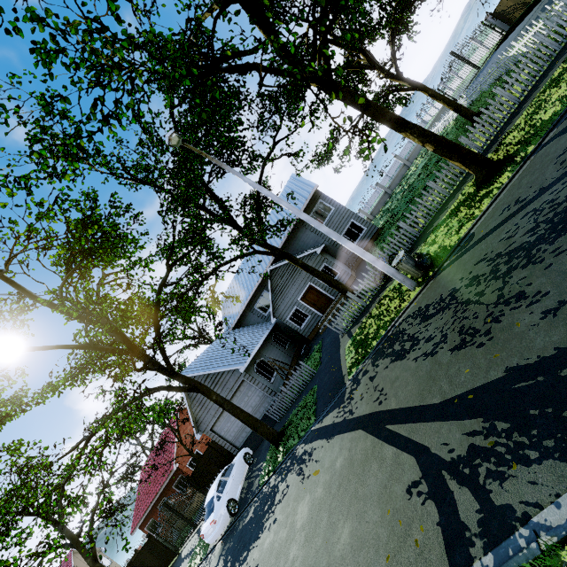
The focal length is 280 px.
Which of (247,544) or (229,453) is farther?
(229,453)

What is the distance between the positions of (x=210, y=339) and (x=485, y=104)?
32672 millimetres

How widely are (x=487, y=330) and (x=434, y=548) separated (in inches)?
140

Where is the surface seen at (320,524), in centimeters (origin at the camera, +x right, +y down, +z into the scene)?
(85, 555, 652)

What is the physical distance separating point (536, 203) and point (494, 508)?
6154 millimetres

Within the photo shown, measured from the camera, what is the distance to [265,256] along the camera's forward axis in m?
25.1

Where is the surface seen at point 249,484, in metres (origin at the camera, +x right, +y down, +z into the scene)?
(-1.71, 10.07, 14.23)

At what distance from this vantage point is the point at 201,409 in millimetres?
19500

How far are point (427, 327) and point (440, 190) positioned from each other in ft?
25.0

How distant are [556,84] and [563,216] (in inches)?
275

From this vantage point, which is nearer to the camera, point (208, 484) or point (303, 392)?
point (303, 392)

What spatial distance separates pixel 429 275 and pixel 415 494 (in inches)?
260

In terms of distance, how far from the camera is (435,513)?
4.06 m

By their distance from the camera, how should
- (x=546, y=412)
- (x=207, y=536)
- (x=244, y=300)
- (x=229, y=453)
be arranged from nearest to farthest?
(x=546, y=412)
(x=207, y=536)
(x=229, y=453)
(x=244, y=300)

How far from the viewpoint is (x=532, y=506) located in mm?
3080

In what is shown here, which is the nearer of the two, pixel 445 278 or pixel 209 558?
pixel 445 278

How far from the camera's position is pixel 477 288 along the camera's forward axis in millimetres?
6418

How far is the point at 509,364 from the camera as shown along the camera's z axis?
14.4 ft

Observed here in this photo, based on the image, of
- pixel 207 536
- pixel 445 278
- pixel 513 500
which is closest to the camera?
pixel 513 500

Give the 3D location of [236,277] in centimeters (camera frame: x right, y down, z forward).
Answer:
(-488, -60, 2972)

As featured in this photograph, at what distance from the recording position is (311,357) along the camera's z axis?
1789cm

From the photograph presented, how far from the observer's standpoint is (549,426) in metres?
3.38

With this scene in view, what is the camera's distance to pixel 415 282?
9570 mm
